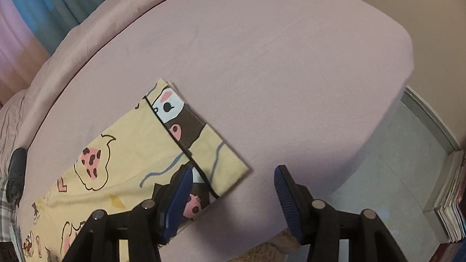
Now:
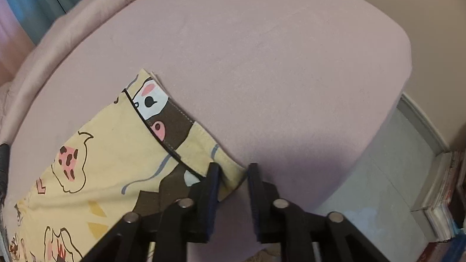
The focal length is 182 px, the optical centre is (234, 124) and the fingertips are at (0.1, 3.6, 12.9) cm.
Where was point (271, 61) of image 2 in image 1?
[275, 68]
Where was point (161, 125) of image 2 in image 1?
[178, 127]
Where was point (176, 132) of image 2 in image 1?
[189, 133]
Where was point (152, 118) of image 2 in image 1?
[170, 121]
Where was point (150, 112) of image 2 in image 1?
[168, 116]
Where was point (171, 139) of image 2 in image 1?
[185, 139]
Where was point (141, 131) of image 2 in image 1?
[160, 133]
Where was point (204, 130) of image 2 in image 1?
[213, 131]
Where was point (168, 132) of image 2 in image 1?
[184, 133]
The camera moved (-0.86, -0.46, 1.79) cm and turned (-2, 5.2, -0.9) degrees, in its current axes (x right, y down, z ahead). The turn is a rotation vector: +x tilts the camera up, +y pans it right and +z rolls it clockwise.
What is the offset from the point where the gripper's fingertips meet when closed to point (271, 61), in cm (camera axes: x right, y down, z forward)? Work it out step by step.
In image 1: (275, 68)
Lens distortion: small
Without the rotation = (275, 68) rotated by (2, -5.2, 0.9) degrees = (259, 62)
Parallax in x = 259 − 271 = -12 px
Pixels from centre = 259 − 234 = 25 px
Depth = (focal length × move right − pixels from centre × move ahead) / parallax = (182 × (-0.86) − 25 × 1.79) / (-12) = (-156.52 − 44.75) / (-12) = -201.27 / (-12) = 16.8 cm
Right of the camera ≈ 3.7 cm
Down from the camera ≈ -6.2 cm
From the fingertips = (right, down, depth) − fingertips = (3.7, -6.2, 16.8) − (0.1, 3.6, 12.9) = (3.6, -9.8, 3.9) cm
Between the fingers? no
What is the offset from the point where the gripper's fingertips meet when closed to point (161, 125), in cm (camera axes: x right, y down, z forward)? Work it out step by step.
In image 1: (178, 127)
Lens distortion: small
Without the rotation = (178, 127) rotated by (2, -5.2, 0.9) degrees = (159, 120)
Parallax in y = 120 − 125 = -5 px, too small to triangulate
Estimated depth ≈ 14.5 cm
Right of the camera ≈ -6.1 cm
Down from the camera ≈ 0.1 cm
From the fingertips = (right, down, depth) − fingertips = (-6.1, 0.1, 14.5) − (0.1, 3.6, 12.9) = (-6.2, -3.5, 1.6) cm
Between the fingers? no
